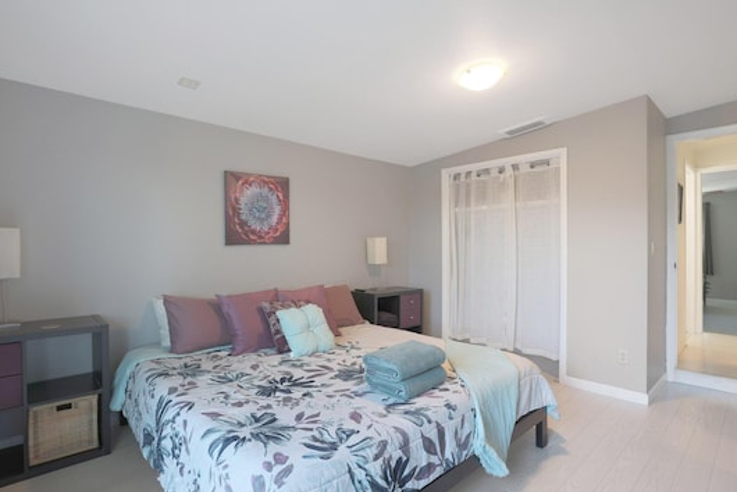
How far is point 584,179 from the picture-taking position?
3.47m

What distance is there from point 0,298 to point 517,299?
4.15m

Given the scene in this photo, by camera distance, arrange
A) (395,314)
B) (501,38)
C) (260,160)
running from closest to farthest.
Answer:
(501,38) < (260,160) < (395,314)

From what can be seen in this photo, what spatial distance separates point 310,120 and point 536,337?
2.98 m

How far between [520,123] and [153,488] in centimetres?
386

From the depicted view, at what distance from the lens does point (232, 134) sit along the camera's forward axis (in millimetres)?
3227

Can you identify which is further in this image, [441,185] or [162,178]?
[441,185]

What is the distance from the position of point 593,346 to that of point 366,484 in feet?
9.39

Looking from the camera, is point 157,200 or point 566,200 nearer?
point 157,200

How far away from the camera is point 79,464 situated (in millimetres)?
2151

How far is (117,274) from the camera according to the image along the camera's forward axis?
2.63 meters

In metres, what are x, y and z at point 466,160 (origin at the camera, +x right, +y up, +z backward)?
(1.10, 0.96, -4.33)

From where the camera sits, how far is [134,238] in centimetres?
270

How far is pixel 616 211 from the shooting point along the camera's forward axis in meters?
3.30

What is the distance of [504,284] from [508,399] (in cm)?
212

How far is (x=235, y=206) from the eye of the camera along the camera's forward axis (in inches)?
126

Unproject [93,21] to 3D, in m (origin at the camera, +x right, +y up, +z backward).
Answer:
(-1.34, 1.09, -1.83)

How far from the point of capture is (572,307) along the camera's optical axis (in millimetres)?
3544

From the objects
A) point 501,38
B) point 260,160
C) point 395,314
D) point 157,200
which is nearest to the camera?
point 501,38

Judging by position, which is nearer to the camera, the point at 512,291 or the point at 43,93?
the point at 43,93

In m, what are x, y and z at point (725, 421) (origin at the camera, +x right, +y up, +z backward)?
(2.59, -1.28, -2.82)

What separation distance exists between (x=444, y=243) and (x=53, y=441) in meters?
3.79

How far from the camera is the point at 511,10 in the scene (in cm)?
202
